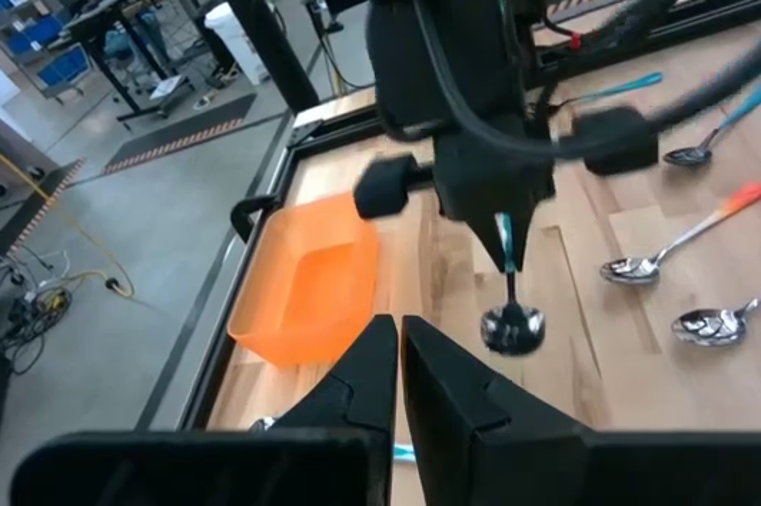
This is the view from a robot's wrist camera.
Operator: How far is it, along the gripper's heading, from the fingertips to the orange handle at pixel (754,190)? Round it.
Robot: The orange handle at pixel (754,190) is 0.29 metres ahead.
Operator: How far does the spoon at pixel (630,270) sit from the gripper fingertips? Round it.
Robot: That's about 0.34 metres.
Operator: How far must the arm move sideways so the gripper is aligned with the orange handle at pixel (754,190)? Round it.
Robot: 0.33 metres right, more or less.
